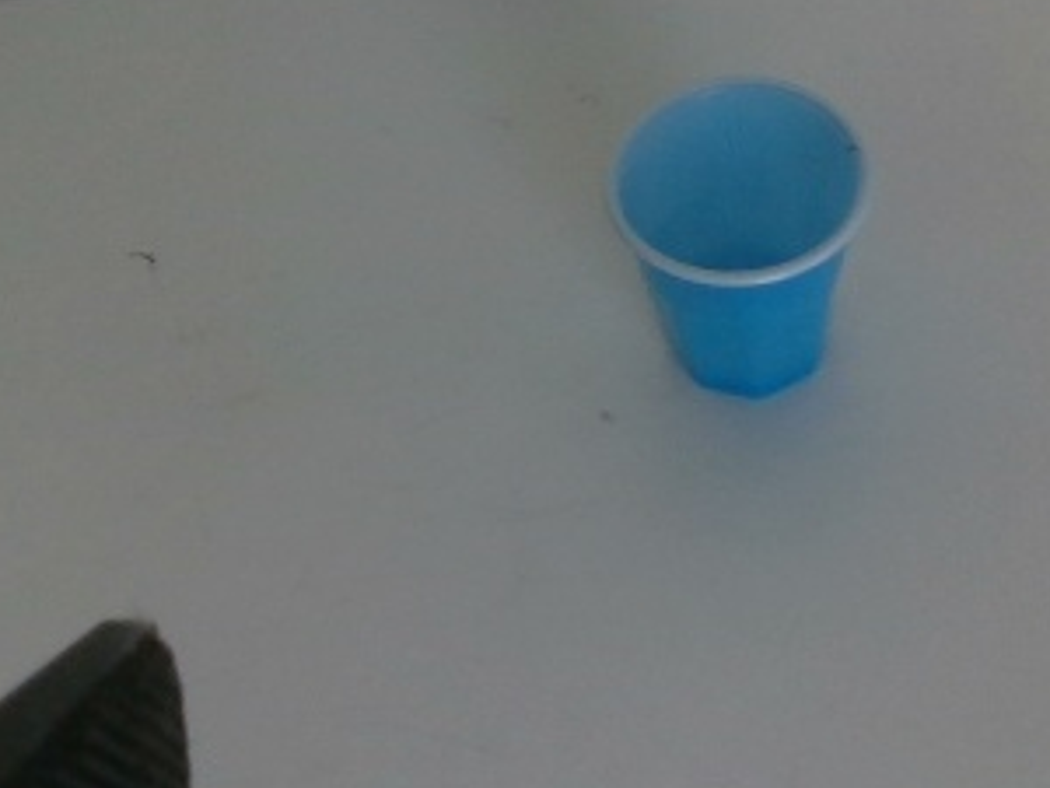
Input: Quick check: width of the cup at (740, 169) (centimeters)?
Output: ~6.3 centimetres.
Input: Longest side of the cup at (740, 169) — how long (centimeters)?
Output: ~9.0 centimetres.
